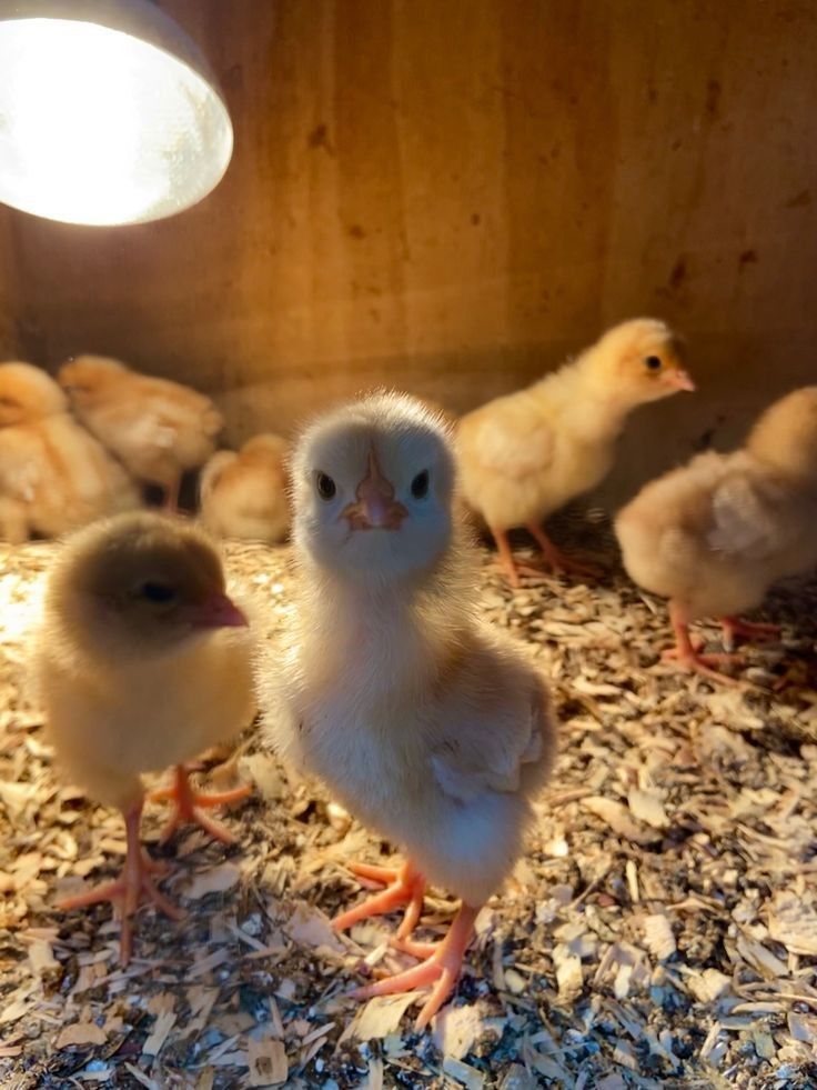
From end to end, how long is the cream colored chick at (405,673)? Round it. Spell it out.
Four inches.

I'm about to grab the cream colored chick at (405,673). How wide is it? Round it. Spell it out.
Two inches.

Distance of the cream colored chick at (405,673) from the lens? Round it. Spell it out.
Seven inches.

